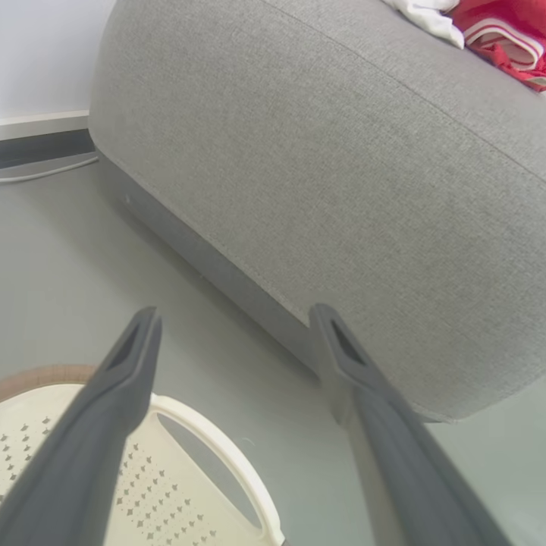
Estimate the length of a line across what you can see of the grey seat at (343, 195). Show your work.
True span ~ 33.4 cm
Opposite edges: (265, 329), (435, 39)
Apparent span = sqrt((435 - 265)**2 + (329 - 39)**2) = 336 px
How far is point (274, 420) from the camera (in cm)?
44.8
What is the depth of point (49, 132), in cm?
58.5
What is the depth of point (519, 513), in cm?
48.7
